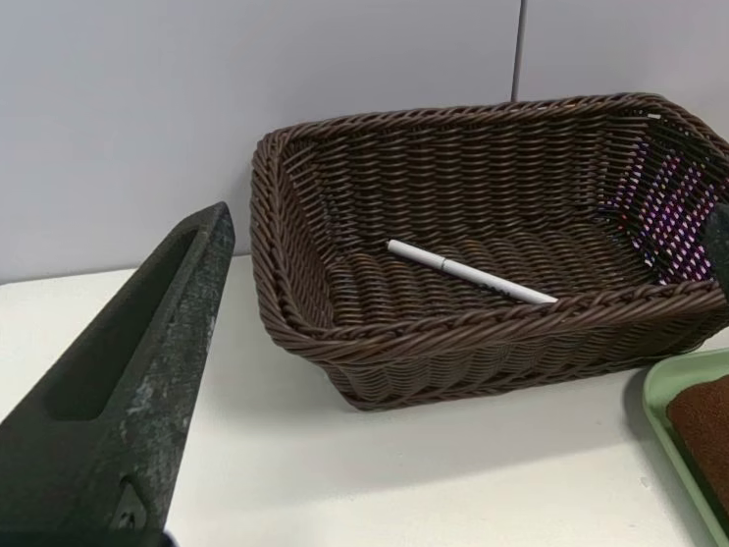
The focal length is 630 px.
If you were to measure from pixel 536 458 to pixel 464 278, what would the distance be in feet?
0.45

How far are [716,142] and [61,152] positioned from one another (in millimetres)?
427

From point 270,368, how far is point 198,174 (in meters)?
0.14

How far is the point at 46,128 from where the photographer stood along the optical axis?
41.2 cm

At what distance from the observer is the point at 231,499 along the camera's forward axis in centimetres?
34.7

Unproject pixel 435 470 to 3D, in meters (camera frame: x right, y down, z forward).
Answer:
(0.039, 0.107, 0.349)

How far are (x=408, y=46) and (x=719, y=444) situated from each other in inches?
11.37

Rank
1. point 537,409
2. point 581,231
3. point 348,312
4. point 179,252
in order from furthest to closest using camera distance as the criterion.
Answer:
point 581,231 > point 348,312 > point 537,409 > point 179,252

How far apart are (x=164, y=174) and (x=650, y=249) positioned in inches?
13.75

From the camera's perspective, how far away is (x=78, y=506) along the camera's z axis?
0.07 m

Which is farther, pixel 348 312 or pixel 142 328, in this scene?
pixel 348 312

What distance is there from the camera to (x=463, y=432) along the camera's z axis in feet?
1.20

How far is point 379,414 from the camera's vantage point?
378mm

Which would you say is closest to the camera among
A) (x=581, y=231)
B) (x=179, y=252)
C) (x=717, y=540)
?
(x=179, y=252)

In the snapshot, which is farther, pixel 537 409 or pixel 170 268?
pixel 537 409

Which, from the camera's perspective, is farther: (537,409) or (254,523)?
(537,409)

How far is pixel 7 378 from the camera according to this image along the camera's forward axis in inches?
16.53

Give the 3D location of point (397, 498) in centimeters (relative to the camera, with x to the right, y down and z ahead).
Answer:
(1.8, 11.8, 34.0)

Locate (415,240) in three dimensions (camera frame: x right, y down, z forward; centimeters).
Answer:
(3.9, -2.5, 47.2)

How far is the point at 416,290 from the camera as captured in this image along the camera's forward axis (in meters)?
0.44

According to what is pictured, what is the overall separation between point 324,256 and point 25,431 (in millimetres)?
382

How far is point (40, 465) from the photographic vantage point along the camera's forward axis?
70mm

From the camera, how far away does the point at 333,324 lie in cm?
41.3
